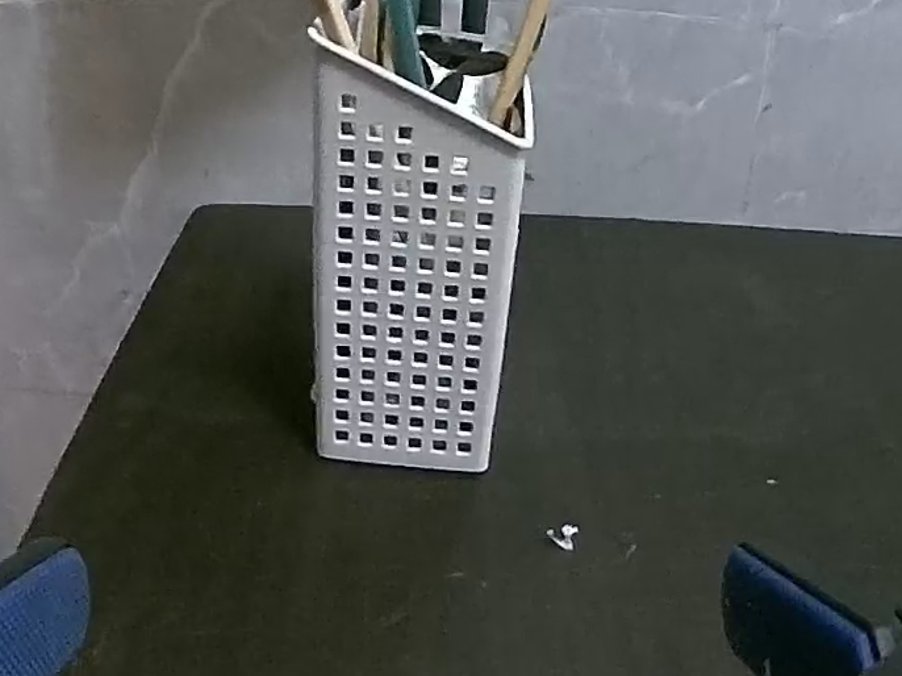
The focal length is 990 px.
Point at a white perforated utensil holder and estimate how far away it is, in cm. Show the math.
Pixel: (418, 191)
Opposite edges: (314, 248), (516, 248)
Size in pixels = 516 - 314 = 202 px
True size ~ 7.2 cm
Depth = focal length * true size / size in pixels = 990 * 7.2 / 202 = 35.3 cm
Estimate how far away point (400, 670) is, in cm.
30.1
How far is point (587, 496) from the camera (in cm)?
38.7
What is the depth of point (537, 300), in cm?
54.4
